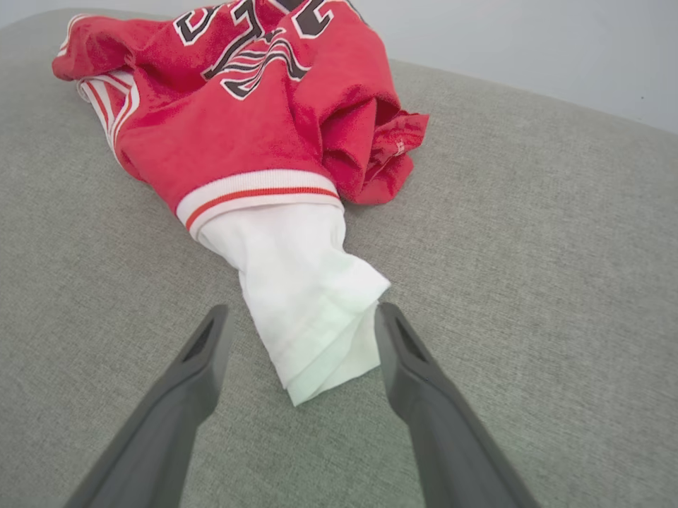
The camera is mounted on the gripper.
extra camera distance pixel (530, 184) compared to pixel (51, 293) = 6.1 centimetres.
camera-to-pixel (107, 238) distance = 20.5 centimetres.
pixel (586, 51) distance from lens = 43.2 centimetres.
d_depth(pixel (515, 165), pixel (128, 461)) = 19.8 centimetres.
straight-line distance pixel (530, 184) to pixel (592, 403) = 13.8 centimetres.
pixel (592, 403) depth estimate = 17.2 centimetres.
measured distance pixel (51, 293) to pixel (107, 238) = 4.5 centimetres.
